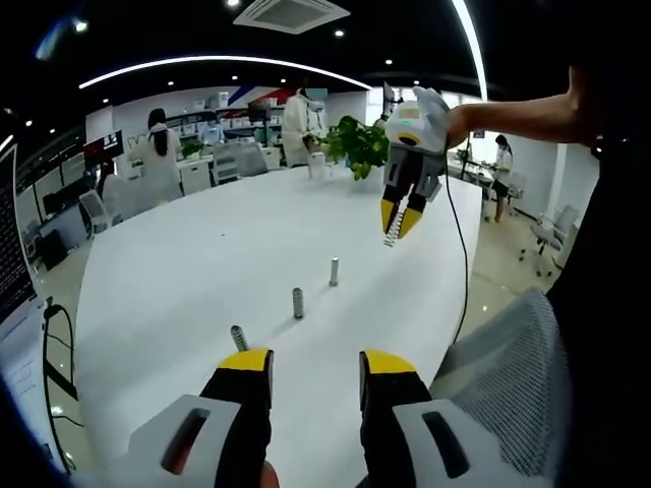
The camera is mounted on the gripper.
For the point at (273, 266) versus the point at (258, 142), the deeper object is the point at (258, 142).
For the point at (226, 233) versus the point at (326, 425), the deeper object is the point at (226, 233).
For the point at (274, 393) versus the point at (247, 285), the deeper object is the point at (247, 285).
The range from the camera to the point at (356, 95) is 491.7 cm.
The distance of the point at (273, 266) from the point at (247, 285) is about 7.4 cm.
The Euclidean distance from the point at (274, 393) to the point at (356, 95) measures 676.1 cm.
